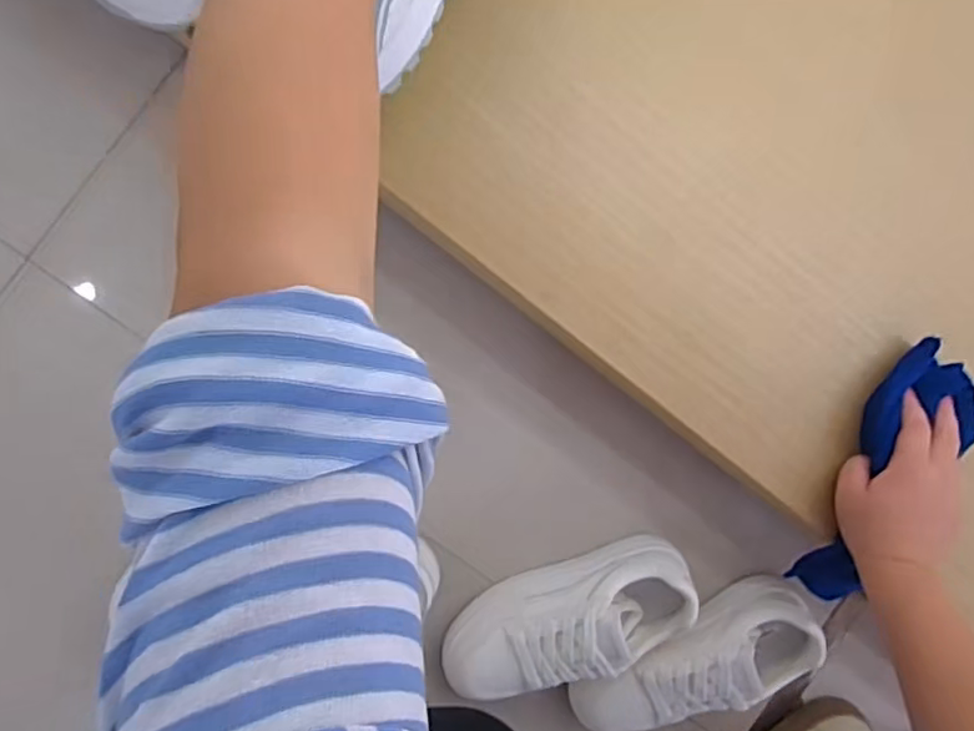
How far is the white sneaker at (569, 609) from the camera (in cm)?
60.3
